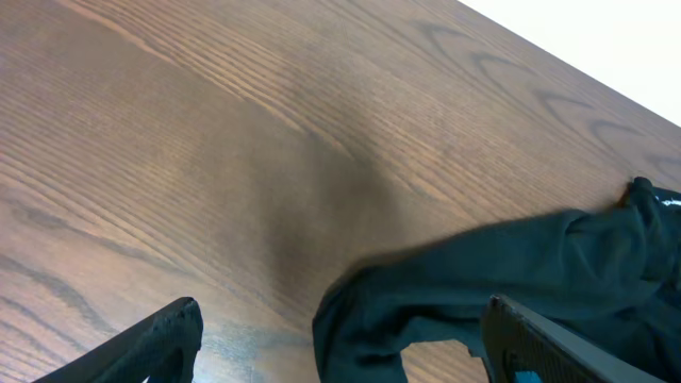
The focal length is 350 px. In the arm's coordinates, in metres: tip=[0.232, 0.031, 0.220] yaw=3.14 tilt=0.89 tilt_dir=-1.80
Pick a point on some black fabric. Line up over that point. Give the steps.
Black fabric: at (585, 265)
Going straight down, the gripper lands at: (270, 330)
Offset right in the picture ≈ 0.335 m
Offset up in the picture ≈ 0.069 m
Picture right, in the arm's axes = (cos(yaw), sin(yaw)) = (cos(3.14), sin(3.14)) = (-1.000, 0.002)
Picture up, in the arm's axes = (-sin(yaw), cos(yaw)) = (-0.002, -1.000)
Move = offset right × picture right + offset up × picture up = 0.335 × (-1.000, 0.002) + 0.069 × (-0.002, -1.000) = (-0.335, -0.068) m
New position = tip + move = (0.232, 0.031) + (-0.335, -0.068) = (-0.103, -0.037) m
Distance to move = √((-0.335)² + (-0.068)²) = 0.342 m
Lined up before the move (within 0.02 m)? 0.342 ≥ 0.02, so no
